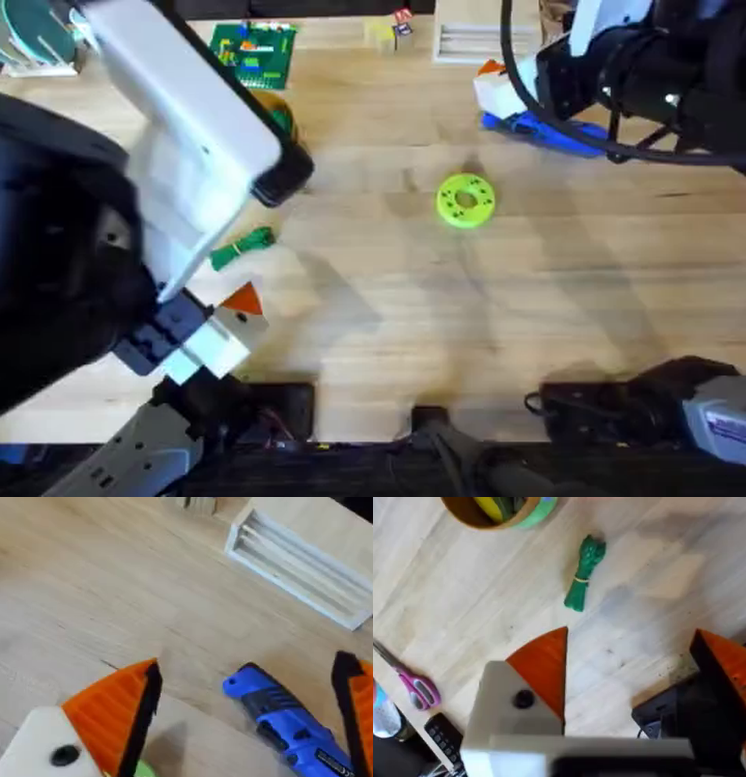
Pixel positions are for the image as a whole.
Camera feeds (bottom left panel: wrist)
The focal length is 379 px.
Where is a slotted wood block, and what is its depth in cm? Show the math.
Pixel: (314, 549)
Endpoints: (288, 592), (342, 505)
Size in pixels = √((342 - 288)² + (592 - 505)²) = 102 px
True size ≈ 12.3 cm
Distance = focal length × true size / size in pixels = 379 × 12.3 / 102 = 45.7 cm
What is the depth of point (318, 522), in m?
0.44
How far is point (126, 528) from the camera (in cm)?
44.6
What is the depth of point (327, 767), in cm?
34.7
